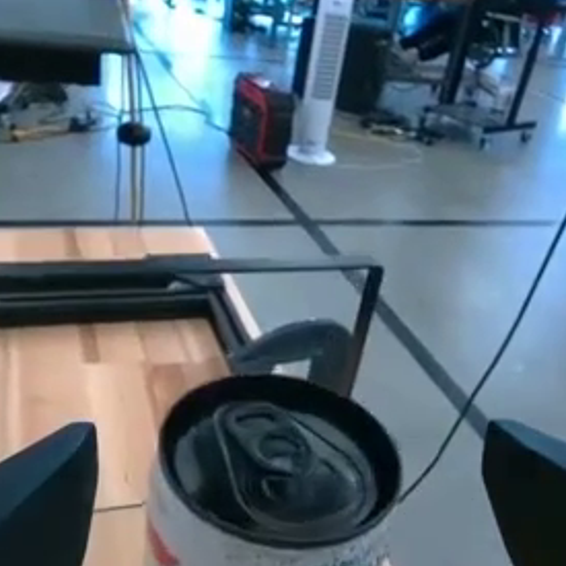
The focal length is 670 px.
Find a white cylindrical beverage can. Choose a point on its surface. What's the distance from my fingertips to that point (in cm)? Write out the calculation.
Where the fingertips would meet: pixel (299, 444), depth ~ 10.9 cm
White cylindrical beverage can: pixel (274, 478), depth ~ 14.3 cm
Ahead = object depth - fingertip depth = 14.3 - 10.9 = 3.4 cm
Right of the fingertips ~ -0.2 cm
Down from the fingertips ~ 1.3 cm
Total distance = sqrt(ahead**2 + right**2 + down**2) = sqrt(3.4**2 + (-0.2)**2 + 1.3**2) = 3.6 cm
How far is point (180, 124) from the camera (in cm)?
407.8
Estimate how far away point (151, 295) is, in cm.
56.6
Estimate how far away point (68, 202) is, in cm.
288.2
